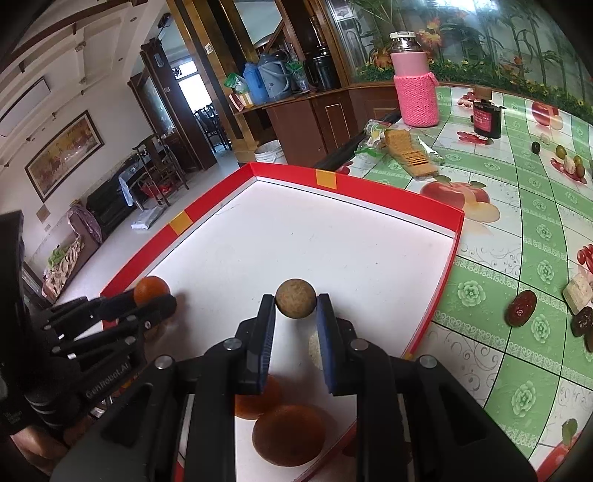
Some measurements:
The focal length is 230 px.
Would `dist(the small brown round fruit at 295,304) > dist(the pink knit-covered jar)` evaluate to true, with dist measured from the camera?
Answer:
No
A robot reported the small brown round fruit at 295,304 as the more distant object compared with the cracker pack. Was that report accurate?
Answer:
No
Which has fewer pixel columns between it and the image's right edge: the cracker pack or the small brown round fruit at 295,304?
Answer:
The cracker pack
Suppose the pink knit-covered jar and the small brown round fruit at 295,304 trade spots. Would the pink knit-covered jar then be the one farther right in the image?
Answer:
No
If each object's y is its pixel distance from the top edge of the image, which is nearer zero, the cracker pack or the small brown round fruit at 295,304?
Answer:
The cracker pack
